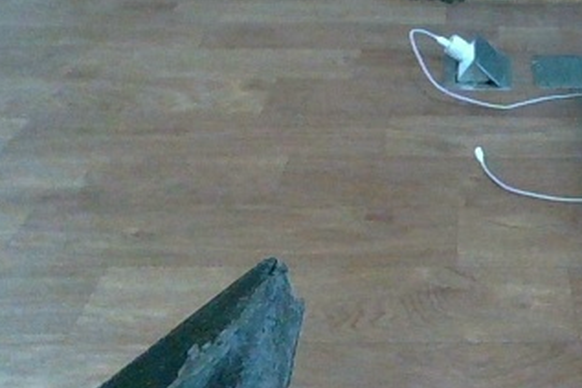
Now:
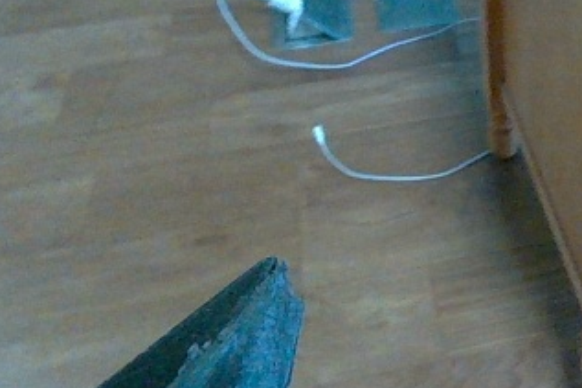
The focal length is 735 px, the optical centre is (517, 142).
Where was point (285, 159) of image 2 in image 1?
[448, 169]
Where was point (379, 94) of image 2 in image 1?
[532, 133]
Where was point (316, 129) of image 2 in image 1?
[477, 150]
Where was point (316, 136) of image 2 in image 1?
[477, 155]
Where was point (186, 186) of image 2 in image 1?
[362, 177]
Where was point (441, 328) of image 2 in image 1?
[577, 317]
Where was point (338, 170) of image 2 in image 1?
[494, 182]
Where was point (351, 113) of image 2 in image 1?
[508, 143]
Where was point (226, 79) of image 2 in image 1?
[402, 103]
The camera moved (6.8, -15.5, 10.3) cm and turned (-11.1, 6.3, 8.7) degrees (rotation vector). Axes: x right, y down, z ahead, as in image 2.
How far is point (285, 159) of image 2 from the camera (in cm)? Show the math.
Match in image 1: (448, 169)
Lens distortion: small
With the camera's turn undone = (448, 169) rotated by (11.1, -6.3, -8.7) degrees = (358, 42)
Parallax in y = 42 - 159 = -117 px
Pixels from centre = 42 - 142 = -100 px
Depth = (focal length * move down - pixels from centre * move ahead) / parallax = (735 * (-15.5) - (-100) * 10.3) / (-117) = (-11392.5 - (-1030)) / (-117) = -10362.5 / (-117) = 88.6 cm
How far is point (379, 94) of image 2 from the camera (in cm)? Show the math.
Match in image 1: (532, 133)
Lens distortion: small
With the camera's turn undone = (532, 133) rotated by (11.1, -6.3, -8.7) degrees = (438, -7)
Parallax in y = -7 - 94 = -101 px
Pixels from centre = -7 - 142 = -149 px
Depth = (focal length * move down - pixels from centre * move ahead) / parallax = (735 * (-15.5) - (-149) * 10.3) / (-101) = (-11392.5 - (-1534.7)) / (-101) = -9857.8 / (-101) = 97.6 cm
